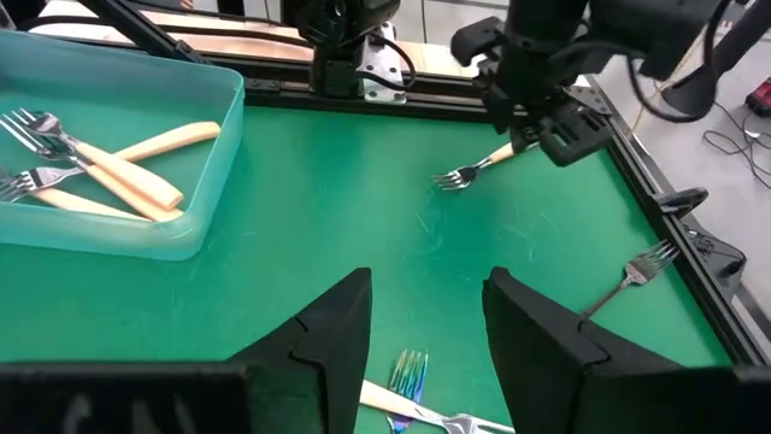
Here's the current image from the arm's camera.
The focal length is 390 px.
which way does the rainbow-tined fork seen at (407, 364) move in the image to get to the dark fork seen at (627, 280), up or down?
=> up
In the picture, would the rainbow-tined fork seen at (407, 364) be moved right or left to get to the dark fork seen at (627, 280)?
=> right
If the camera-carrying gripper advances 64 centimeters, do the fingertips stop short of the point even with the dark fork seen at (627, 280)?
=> no
